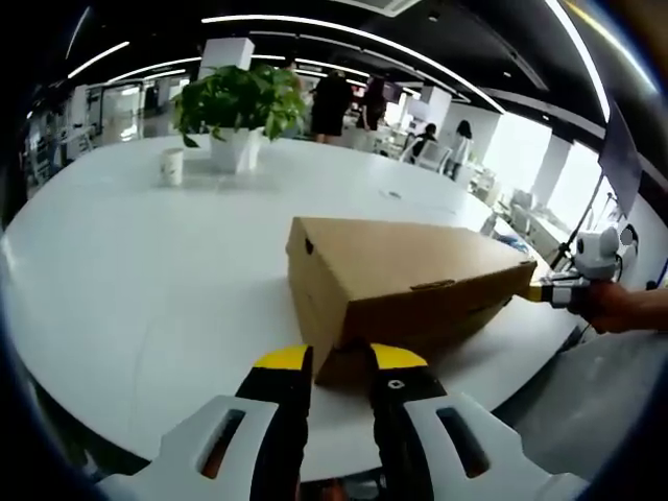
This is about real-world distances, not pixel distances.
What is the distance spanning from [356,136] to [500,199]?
11.304 feet

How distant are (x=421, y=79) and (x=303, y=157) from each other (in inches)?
260.70

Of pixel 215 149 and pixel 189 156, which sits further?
pixel 189 156

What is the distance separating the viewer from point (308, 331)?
7.56 inches

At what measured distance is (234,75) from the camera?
13.30 inches

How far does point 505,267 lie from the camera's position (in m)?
0.179

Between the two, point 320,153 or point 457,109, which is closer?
point 320,153

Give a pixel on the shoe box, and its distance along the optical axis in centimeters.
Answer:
(402, 288), 12.9 centimeters

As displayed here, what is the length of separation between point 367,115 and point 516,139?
401.5cm

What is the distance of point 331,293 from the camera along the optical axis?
0.140 m

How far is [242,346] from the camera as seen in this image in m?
0.195

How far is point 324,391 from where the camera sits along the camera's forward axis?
7.14 inches

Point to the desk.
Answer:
(137,271)

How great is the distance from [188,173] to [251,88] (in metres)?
0.287

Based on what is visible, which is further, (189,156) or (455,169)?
(455,169)

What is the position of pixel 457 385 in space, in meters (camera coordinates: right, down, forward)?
(0.142, 0.167, 0.205)

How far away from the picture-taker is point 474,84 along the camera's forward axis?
3.554 meters

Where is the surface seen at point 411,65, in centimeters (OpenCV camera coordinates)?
(180.1, -472.9, 400.1)

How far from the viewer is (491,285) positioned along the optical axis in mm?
169
